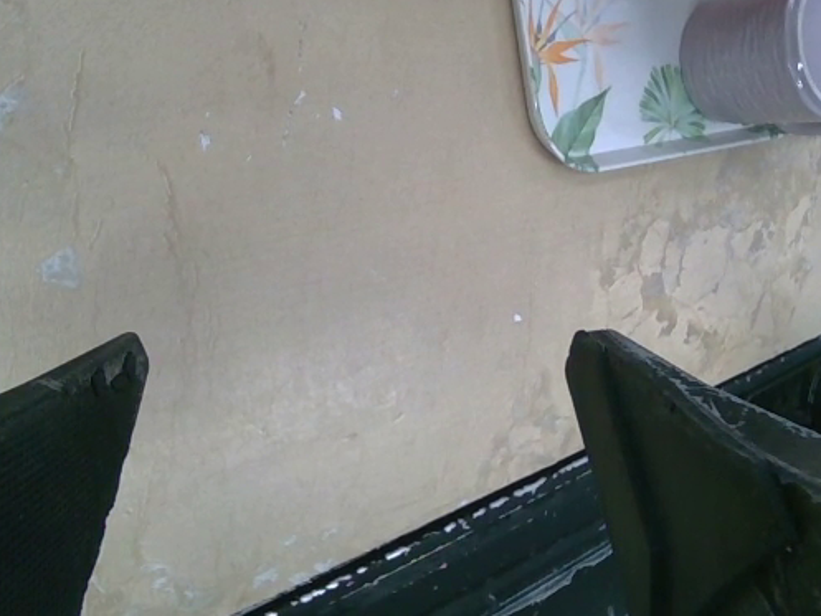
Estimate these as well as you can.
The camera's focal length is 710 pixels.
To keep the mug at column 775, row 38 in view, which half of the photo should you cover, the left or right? left
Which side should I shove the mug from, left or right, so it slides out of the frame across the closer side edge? left
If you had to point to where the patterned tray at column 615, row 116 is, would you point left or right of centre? right
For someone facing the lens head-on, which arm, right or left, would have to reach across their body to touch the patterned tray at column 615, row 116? right
